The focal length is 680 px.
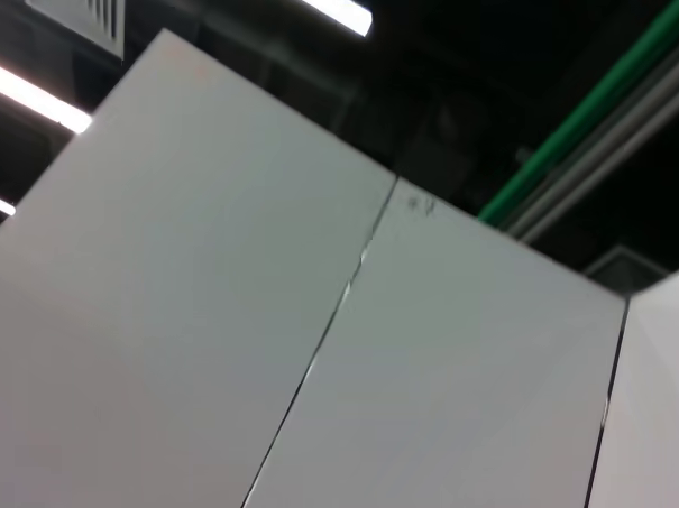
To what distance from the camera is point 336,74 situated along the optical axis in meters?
2.493

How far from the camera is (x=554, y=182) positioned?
2.193m

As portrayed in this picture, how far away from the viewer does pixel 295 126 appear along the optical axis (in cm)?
94.2

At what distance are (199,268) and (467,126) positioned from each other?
1753mm

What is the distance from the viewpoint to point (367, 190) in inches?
37.03

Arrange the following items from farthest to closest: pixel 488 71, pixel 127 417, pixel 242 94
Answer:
1. pixel 488 71
2. pixel 242 94
3. pixel 127 417

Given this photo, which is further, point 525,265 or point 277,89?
point 277,89

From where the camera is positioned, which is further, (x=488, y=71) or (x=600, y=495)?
(x=488, y=71)

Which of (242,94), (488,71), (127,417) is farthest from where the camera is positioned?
(488,71)

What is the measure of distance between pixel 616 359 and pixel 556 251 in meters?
1.754

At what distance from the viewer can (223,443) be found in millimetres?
755

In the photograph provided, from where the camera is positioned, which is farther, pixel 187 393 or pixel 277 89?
pixel 277 89

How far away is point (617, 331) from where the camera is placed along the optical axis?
3.207 ft

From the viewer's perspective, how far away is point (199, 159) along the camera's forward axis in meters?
0.882

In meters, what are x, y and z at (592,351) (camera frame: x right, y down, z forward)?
(0.352, 0.136, 0.951)

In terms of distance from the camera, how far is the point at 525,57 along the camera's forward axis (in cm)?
214.4

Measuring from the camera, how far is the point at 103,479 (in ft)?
2.314

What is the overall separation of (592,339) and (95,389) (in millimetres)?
656

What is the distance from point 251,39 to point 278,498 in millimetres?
2068

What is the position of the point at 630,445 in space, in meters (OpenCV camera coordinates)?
(0.360, 0.238, 0.845)

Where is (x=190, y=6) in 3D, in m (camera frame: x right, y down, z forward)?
(-0.539, -0.896, 2.487)

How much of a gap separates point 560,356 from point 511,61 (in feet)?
4.832

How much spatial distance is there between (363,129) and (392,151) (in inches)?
5.56
